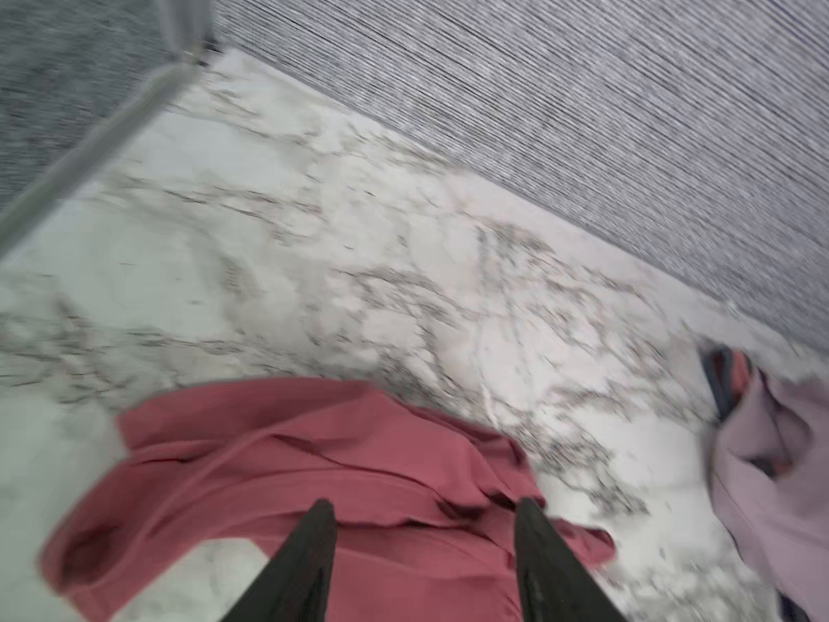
The pale lilac-pink garment at <817, 523> lies at roughly thirty-two centimetres from the camera.
Straight-line range from the fingertips to the cloth at <240, 450>: fifteen centimetres.
Measured sideways from the fingers, the position of the pale lilac-pink garment at <817, 523> is thirty-seven centimetres to the right.
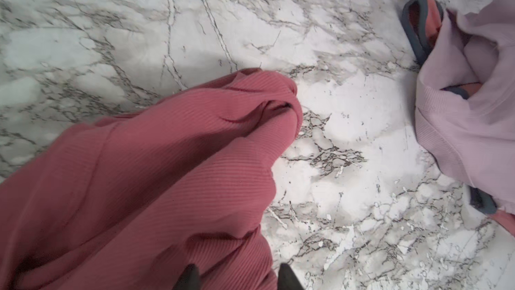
The cloth at <148, 193> lies at roughly thirteen centimetres from the camera.
Straight-line range from the fingertips to the pale lilac-pink garment at <488, 136>: thirty-one centimetres.
Measured sideways from the fingers, the position of the cloth at <148, 193> is five centimetres to the left.
